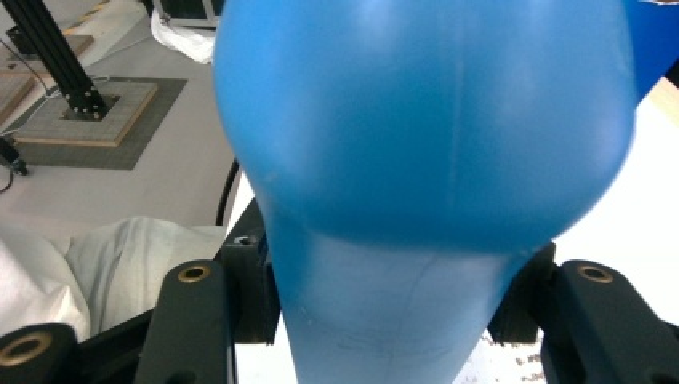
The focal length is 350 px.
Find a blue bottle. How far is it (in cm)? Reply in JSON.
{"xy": [428, 116], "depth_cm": 3.9}
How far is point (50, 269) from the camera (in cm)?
34.2
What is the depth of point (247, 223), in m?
0.084
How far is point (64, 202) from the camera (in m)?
1.192
